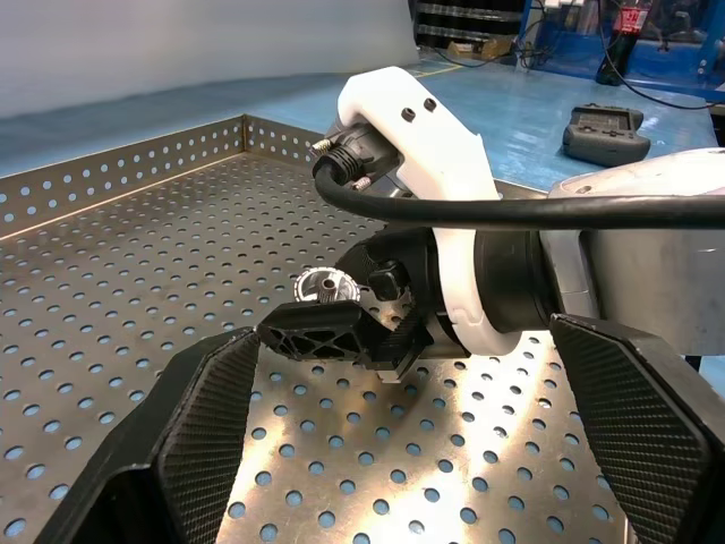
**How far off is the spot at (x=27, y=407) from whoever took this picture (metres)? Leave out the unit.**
0.189

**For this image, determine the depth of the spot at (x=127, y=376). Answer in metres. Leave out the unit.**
0.207

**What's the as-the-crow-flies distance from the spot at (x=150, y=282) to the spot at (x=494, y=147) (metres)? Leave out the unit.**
0.427

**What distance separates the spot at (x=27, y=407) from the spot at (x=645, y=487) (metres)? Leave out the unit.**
0.223

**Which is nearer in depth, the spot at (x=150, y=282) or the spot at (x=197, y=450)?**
spot at (x=197, y=450)

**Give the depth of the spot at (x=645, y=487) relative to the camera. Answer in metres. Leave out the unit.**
0.071

